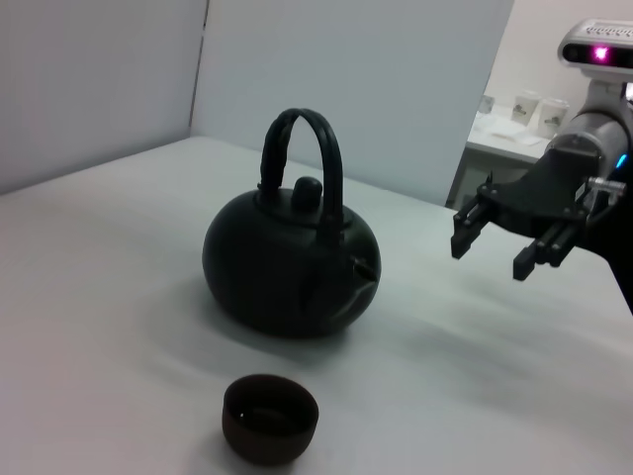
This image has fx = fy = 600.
Query: Distance of the teapot from the lens?
[a] 850mm
[b] 1823mm
[c] 185mm
[d] 396mm
Result: [d]
Query: What distance is there between the teapot at (292,261) and the teacup at (269,417)?
[a] 337mm
[b] 100mm
[c] 184mm
Result: [b]
Query: Is the teapot more than 200mm wide, edge to edge?
[a] Yes
[b] No
Result: [b]
Query: how far away is the teacup from the camera in this shot
[a] 351mm
[b] 707mm
[c] 175mm
[d] 1421mm
Result: [a]
